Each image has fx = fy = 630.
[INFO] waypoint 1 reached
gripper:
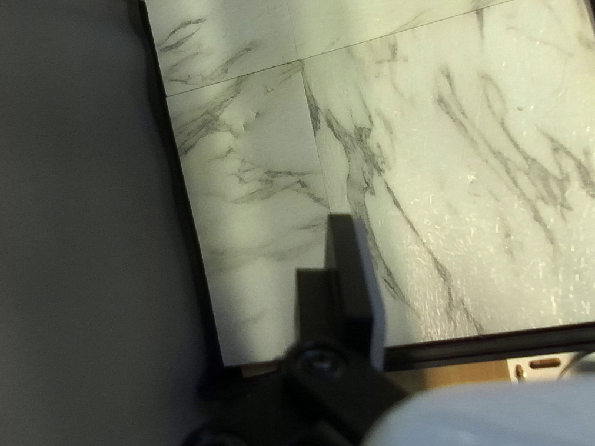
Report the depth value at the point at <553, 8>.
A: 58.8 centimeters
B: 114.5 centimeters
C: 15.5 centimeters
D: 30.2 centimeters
A
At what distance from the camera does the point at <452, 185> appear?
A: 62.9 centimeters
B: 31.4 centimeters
A
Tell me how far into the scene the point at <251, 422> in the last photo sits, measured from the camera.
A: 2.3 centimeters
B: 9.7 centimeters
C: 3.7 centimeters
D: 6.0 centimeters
B
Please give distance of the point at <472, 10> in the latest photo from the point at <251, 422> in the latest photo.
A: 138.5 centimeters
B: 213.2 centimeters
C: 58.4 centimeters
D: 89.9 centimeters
C
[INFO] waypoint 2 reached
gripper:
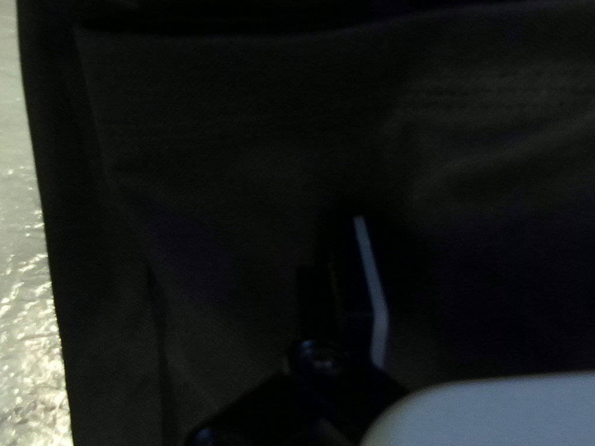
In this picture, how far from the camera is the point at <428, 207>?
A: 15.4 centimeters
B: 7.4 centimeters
A
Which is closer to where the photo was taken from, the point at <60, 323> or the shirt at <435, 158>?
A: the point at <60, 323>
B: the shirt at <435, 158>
B
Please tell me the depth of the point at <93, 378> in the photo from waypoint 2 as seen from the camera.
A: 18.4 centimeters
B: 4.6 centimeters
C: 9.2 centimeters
A
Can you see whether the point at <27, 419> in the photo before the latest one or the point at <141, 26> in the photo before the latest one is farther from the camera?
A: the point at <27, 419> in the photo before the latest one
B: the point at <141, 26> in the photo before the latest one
B
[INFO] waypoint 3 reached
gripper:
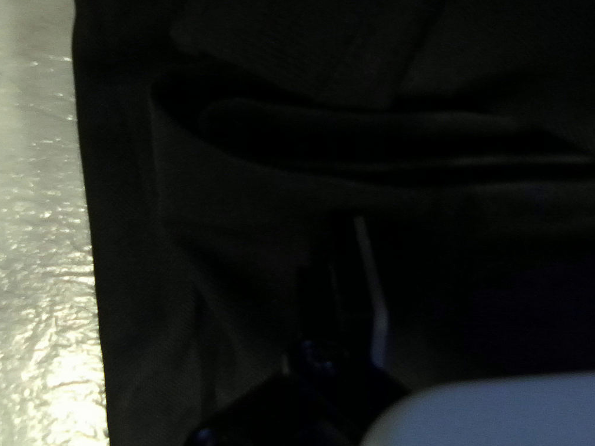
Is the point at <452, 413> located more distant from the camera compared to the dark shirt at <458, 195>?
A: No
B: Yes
A
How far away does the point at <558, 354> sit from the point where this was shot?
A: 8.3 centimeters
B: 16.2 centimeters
B
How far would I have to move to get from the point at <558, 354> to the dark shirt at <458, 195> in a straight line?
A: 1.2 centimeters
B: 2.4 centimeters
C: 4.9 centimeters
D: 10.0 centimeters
C
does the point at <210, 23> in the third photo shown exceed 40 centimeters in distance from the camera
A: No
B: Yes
A
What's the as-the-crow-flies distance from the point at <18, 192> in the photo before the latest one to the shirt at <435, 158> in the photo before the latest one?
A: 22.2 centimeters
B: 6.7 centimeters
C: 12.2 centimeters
C
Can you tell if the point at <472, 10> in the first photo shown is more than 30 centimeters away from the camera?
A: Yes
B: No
A
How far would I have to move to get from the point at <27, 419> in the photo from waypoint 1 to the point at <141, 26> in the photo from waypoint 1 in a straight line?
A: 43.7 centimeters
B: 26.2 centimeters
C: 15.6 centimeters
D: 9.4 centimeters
A
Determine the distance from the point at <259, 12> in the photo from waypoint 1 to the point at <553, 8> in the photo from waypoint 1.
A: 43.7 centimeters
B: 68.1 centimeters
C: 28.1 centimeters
C
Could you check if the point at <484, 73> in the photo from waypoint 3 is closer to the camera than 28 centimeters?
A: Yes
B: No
A
